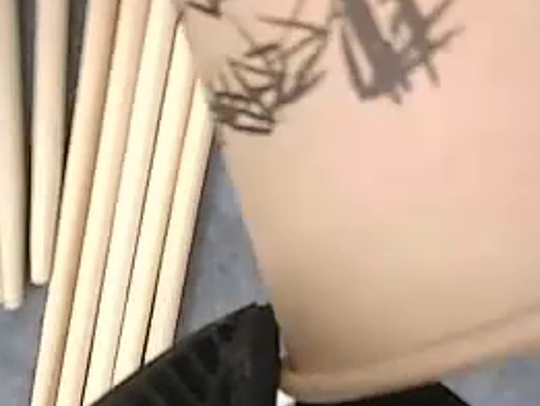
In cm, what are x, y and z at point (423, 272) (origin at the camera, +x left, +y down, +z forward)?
(-1.7, 0.8, 10.0)

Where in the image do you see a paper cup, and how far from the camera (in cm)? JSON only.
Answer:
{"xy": [464, 3], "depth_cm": 9.6}

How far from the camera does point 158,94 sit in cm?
19.5

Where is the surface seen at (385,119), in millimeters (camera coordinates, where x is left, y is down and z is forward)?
(-13, -9, 100)

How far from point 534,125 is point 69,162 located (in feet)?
0.428

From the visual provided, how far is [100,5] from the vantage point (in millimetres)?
190

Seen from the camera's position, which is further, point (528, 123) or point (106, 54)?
point (106, 54)

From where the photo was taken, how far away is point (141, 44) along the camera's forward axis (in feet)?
0.632

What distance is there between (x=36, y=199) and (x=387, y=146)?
0.405 feet

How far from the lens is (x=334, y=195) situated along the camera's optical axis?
10.3 centimetres

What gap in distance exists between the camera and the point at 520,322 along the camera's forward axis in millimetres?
95

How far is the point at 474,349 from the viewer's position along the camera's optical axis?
0.098m

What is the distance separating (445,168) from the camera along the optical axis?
0.322 feet

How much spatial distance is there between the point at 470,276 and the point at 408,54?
0.080 ft

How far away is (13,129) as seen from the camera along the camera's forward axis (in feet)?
0.661
